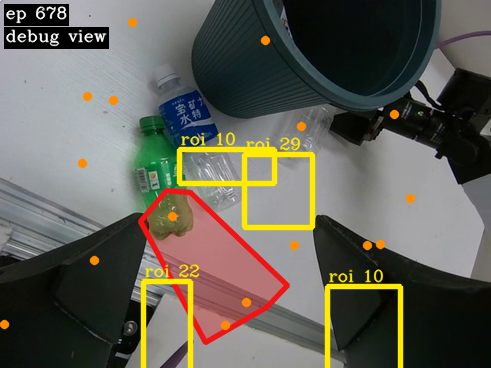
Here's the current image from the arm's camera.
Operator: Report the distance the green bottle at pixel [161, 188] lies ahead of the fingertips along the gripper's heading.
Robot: I'd say 15.5 centimeters.
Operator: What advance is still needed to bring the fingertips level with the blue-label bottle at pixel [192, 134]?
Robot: About 21.7 centimeters, forward only.
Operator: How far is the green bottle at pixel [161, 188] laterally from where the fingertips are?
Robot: 9.4 centimeters to the left, approximately.
